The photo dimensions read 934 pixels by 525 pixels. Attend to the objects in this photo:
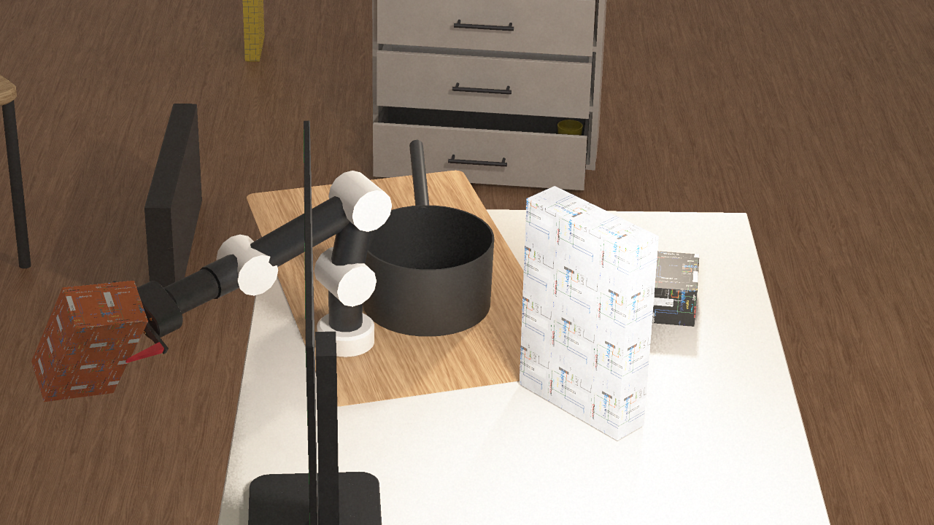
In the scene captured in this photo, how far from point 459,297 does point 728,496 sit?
53.3cm

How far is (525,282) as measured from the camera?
2.75 metres

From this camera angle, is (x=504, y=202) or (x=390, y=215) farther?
(x=504, y=202)

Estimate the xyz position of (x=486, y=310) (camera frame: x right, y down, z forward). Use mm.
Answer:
(29, 72, 2995)

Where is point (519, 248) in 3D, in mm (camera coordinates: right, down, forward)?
(83, -23, 3184)

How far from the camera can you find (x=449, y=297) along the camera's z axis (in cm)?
291.8

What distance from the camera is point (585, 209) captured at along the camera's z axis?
266.5cm

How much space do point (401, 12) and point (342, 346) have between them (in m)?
2.20

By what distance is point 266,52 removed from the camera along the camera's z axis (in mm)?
5792

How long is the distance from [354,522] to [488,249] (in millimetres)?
563

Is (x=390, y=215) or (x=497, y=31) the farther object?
(x=497, y=31)

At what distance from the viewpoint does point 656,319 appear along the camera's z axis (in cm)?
298.9

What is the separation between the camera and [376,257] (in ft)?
9.57

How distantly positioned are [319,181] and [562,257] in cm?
248.3

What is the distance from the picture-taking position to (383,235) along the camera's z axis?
3049 mm

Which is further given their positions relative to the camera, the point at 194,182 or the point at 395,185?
the point at 194,182

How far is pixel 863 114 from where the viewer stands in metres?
5.51
